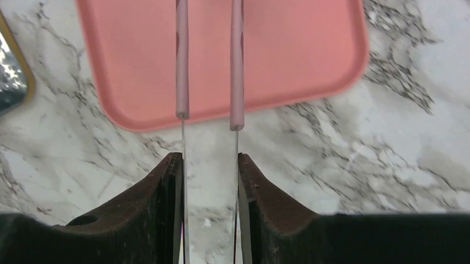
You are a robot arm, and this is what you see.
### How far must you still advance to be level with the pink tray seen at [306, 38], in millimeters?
132 mm

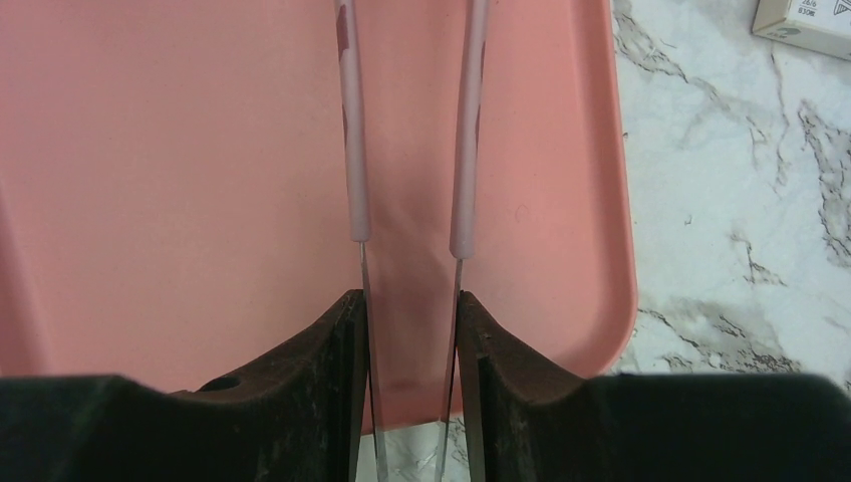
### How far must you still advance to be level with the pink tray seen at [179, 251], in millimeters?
15 mm

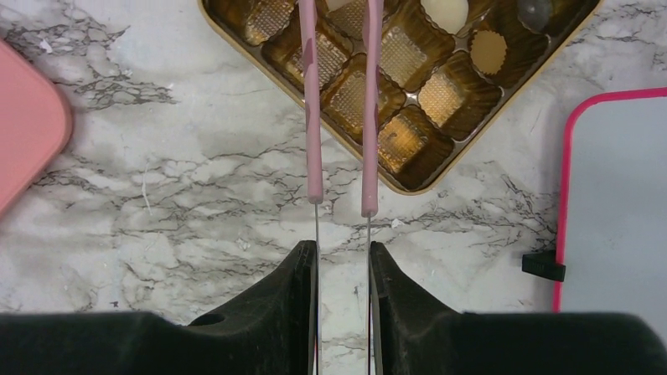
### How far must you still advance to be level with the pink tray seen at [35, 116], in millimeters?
128 mm

